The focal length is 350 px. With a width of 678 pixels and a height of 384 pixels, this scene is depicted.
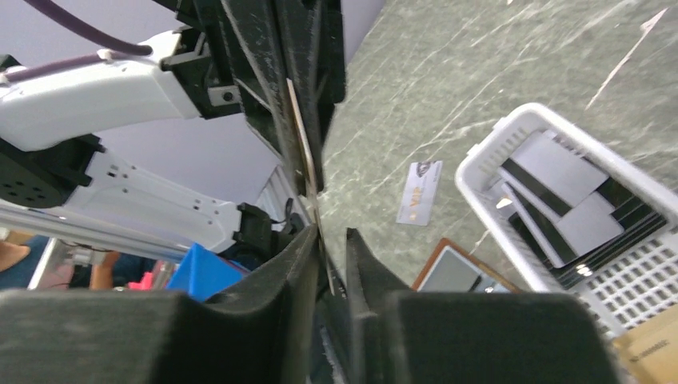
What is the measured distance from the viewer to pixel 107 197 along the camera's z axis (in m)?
0.395

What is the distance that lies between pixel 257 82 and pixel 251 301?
135 mm

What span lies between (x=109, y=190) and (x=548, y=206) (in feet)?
1.498

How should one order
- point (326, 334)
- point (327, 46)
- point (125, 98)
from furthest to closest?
point (326, 334)
point (125, 98)
point (327, 46)

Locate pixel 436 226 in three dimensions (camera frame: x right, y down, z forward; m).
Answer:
(0.108, 0.043, 0.408)

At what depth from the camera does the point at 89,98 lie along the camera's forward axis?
11.35 inches

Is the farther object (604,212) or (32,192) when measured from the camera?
(32,192)

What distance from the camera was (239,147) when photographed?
2.572 ft

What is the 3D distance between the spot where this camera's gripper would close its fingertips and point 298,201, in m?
0.553

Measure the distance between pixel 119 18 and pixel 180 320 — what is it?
2.407ft

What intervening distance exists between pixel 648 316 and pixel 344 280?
342mm

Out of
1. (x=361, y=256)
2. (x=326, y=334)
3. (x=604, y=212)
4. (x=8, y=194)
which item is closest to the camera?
(x=361, y=256)

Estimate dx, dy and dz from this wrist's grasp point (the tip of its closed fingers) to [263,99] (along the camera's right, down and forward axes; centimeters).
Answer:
(-3.3, -6.2, 1.5)

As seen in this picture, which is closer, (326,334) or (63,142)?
(63,142)

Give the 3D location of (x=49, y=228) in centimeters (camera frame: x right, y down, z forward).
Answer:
(-55.4, 7.1, 64.2)

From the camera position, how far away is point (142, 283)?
1.370m

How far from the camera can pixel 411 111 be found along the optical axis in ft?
1.701

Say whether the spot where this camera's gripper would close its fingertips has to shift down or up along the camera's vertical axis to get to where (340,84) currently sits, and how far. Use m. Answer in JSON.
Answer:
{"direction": "up", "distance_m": 0.079}

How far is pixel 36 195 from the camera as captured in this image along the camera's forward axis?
1.161ft

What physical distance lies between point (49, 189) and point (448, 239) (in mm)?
421

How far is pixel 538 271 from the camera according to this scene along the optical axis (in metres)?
0.274

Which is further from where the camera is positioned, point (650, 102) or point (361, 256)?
point (650, 102)

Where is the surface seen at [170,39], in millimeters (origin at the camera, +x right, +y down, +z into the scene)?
(-145, -125, 286)

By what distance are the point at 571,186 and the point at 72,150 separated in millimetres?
491

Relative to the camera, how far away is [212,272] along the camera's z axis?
0.700 metres

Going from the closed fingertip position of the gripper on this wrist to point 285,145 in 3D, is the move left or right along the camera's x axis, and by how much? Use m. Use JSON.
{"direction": "left", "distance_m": 0.019}

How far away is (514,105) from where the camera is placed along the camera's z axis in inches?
15.06
